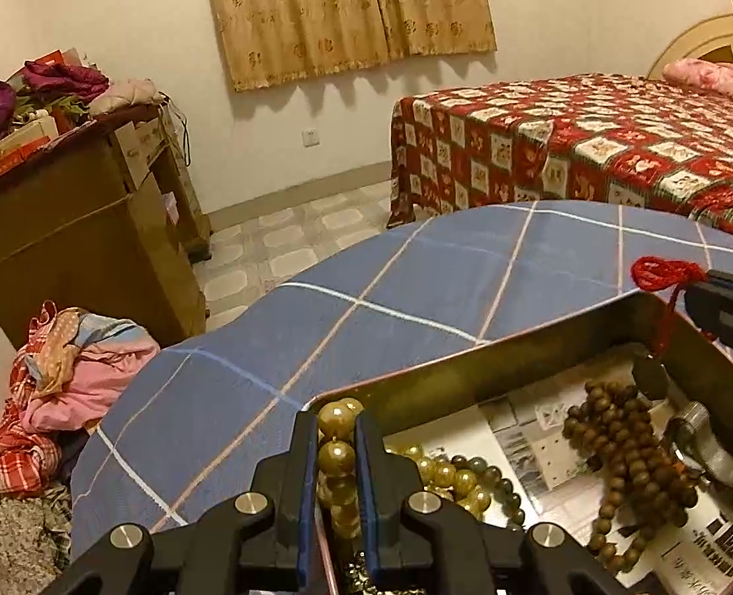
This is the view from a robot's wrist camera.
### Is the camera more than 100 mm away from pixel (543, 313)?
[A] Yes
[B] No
[A]

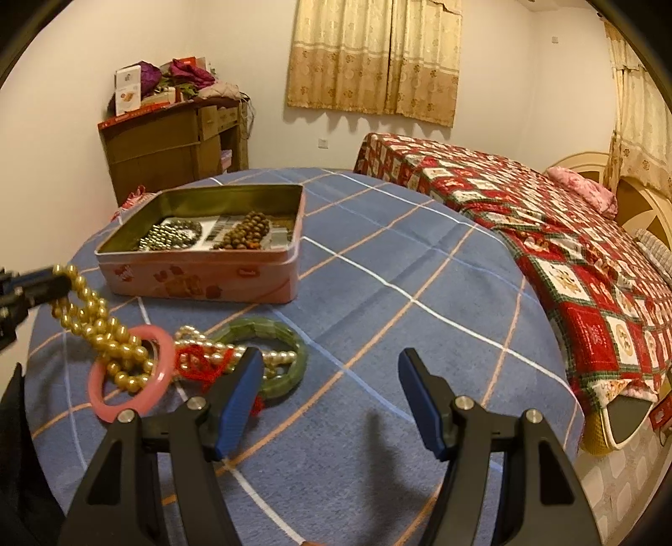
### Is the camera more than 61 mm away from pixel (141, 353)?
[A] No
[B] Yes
[B]

